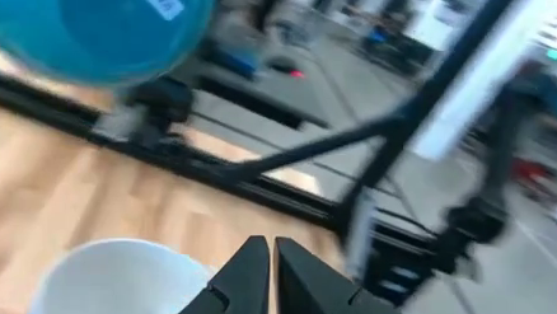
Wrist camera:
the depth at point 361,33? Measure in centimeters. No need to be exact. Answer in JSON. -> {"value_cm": 480}
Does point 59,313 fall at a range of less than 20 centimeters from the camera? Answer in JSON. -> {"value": false}
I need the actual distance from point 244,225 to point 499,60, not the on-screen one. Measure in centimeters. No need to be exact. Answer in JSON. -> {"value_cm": 389}
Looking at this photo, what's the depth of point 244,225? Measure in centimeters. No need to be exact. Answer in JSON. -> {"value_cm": 64}
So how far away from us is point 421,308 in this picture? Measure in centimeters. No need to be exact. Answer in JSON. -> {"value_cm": 218}
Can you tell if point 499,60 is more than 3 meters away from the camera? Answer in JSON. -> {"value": true}
